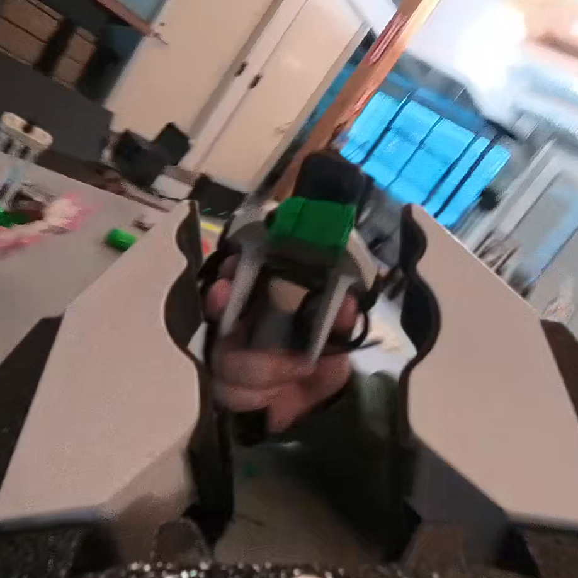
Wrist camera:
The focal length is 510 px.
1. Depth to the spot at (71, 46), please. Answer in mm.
That's 3787 millimetres.
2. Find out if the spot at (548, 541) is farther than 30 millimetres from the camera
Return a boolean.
True
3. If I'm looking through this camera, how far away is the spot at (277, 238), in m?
It's roughly 0.189 metres from the lens.
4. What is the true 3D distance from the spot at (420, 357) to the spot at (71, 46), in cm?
445.5 centimetres or so.
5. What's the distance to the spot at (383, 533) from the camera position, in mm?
About 333 millimetres.
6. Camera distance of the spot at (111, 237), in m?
It's about 0.454 metres away.
